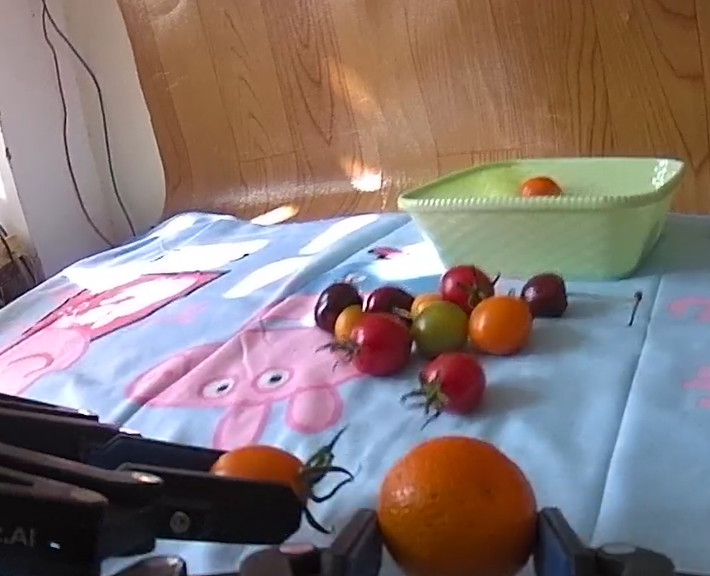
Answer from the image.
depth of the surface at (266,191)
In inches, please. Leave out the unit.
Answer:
29.6
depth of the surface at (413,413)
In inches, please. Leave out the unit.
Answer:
9.9
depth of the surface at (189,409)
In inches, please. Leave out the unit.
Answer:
11.9
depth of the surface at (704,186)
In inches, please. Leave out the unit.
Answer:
19.0
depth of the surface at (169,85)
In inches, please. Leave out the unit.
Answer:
30.2
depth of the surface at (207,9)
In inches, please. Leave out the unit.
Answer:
26.9
